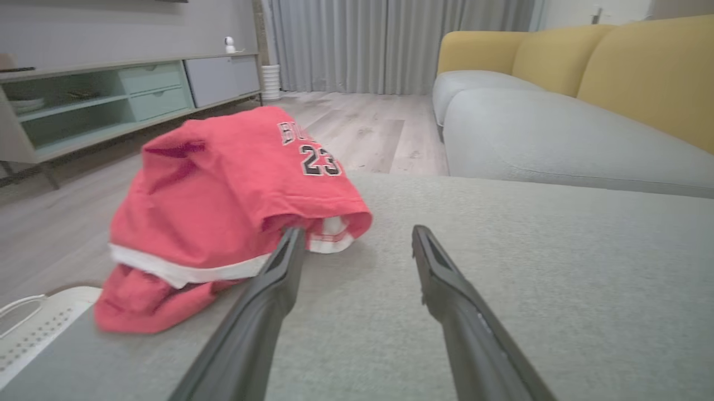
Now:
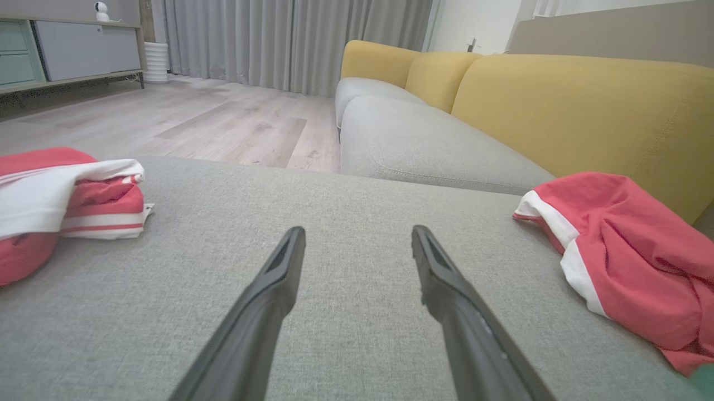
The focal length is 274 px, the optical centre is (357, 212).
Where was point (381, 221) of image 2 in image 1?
[554, 233]
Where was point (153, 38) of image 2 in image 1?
[267, 61]
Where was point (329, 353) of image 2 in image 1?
[548, 382]
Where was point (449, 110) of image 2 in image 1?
[575, 94]
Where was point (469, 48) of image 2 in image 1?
[594, 19]
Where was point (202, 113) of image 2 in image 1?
[310, 123]
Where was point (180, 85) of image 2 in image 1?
[290, 100]
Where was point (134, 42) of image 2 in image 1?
[254, 67]
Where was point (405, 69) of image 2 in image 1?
[511, 54]
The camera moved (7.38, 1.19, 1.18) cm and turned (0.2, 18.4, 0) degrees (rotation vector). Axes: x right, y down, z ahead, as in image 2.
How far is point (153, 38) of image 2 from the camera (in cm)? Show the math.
Same point in image 1: (267, 61)
Lens distortion: too large to triangulate
Depth ≈ 247.4 cm
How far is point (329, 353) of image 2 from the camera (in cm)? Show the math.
Same point in image 1: (548, 382)
Lens distortion: too large to triangulate
Depth ≈ 16.7 cm
